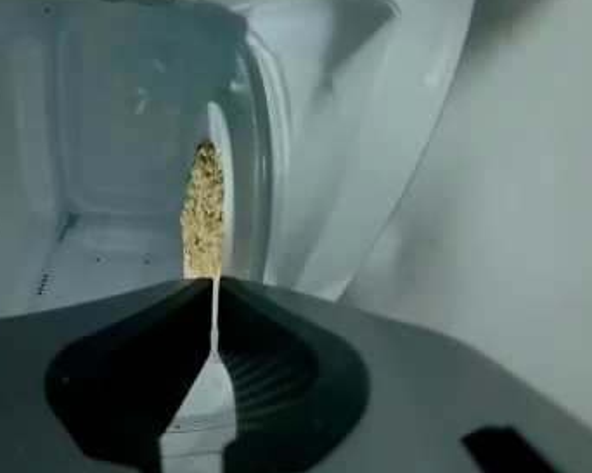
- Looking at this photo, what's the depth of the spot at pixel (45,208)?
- About 226 mm from the camera.
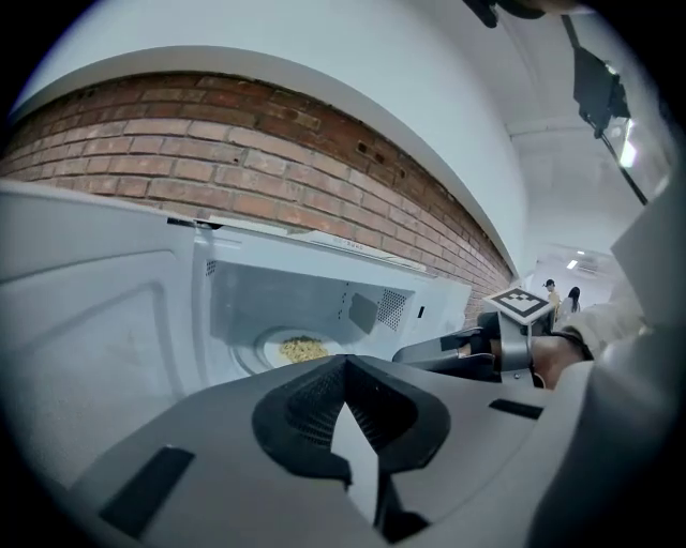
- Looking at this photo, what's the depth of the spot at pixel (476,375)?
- About 118 mm from the camera.
